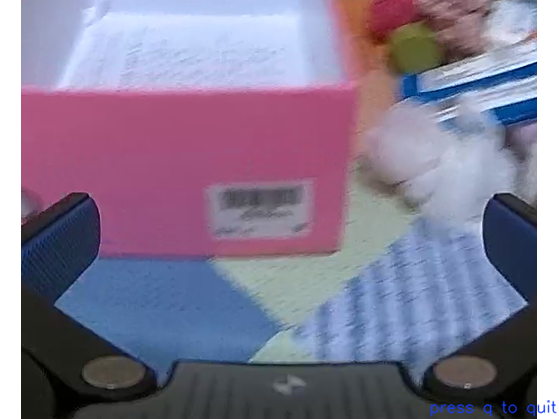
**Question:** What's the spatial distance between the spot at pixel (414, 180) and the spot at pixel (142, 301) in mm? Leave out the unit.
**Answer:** 162

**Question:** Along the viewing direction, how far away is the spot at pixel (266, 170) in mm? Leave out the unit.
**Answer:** 278

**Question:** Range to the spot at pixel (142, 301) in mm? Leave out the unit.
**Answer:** 303

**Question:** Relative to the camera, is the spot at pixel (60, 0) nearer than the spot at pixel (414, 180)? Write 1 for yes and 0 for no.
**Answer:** 0

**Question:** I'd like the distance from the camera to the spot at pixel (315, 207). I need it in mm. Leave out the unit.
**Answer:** 298

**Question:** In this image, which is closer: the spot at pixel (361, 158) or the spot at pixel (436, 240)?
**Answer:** spot at pixel (436, 240)

